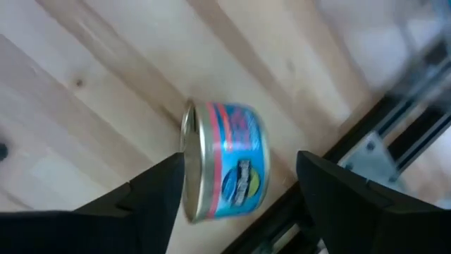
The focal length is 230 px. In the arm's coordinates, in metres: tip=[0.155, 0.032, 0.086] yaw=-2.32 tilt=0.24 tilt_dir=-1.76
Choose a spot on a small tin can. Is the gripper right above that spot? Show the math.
Small tin can: pixel (225, 161)
Where the gripper would land: (238, 153)
Gap right in the image ≈ -0.008 m
Gap up in the image ≈ -0.003 m
Image right, in the arm's axes = (cos(yaw), sin(yaw)) = (cos(-2.32), sin(-2.32)) = (-0.681, -0.732)
Image up, in the arm's axes = (-sin(yaw), cos(yaw)) = (0.732, -0.681)
Move = gap right × image right + gap up × image up = -0.008 × (-0.681, -0.732) + (-0.003) × (0.732, -0.681) = (0.003, 0.008) m
New position = tip + move = (0.155, 0.032) + (0.003, 0.008) = (0.158, 0.040) m
Length of the move = √(0.003² + 0.008²) = 0.009 m
Lined up (within 0.02 m)? 0.009 < 0.02, so yes
